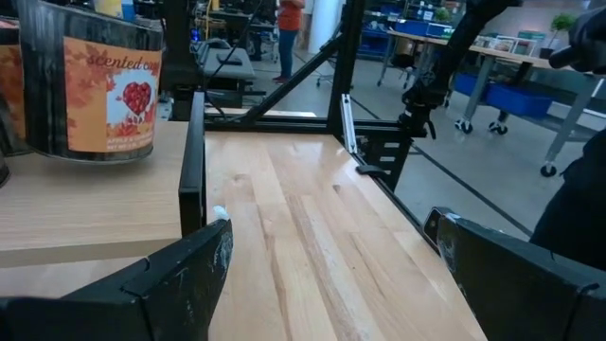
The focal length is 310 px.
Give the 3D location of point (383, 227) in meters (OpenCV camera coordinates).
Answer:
(0.117, 0.080, 0.457)

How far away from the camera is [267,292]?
0.326 meters

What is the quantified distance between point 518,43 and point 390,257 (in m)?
4.063

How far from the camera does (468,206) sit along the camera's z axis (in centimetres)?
222.4

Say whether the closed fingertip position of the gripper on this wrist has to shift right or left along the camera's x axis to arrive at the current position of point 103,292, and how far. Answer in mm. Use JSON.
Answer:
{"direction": "left", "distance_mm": 49}

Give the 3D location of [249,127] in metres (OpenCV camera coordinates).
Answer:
(-0.132, -0.109, 0.724)

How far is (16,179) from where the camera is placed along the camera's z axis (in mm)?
200

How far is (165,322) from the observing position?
6.6cm

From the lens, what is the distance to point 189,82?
0.648 m

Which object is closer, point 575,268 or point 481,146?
point 575,268

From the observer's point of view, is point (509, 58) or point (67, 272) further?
point (509, 58)

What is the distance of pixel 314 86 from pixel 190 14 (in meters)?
4.306

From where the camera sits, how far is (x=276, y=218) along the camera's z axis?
1.458ft

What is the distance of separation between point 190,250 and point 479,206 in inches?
99.50

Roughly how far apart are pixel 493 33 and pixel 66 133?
463.7cm

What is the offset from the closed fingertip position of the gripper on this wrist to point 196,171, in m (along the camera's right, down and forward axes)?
(-0.073, -0.020, 0.066)

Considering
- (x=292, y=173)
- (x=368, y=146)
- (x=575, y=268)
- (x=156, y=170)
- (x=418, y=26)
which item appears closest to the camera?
(x=575, y=268)

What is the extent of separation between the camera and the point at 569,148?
331.3 centimetres

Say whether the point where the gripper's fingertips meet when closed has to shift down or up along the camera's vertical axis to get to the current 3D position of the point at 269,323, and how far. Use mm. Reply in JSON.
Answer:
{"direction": "down", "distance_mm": 124}

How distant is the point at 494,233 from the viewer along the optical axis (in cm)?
8.7

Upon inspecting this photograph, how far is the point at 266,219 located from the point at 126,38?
11.96 inches

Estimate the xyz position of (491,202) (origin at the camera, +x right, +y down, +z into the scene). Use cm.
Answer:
(140.6, 21.5, 229.8)

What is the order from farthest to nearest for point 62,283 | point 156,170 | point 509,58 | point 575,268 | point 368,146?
point 509,58, point 368,146, point 62,283, point 156,170, point 575,268

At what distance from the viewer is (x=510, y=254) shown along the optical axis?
74 millimetres

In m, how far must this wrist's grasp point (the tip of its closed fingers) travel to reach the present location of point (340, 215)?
0.368

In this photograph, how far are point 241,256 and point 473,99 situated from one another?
4.088 metres
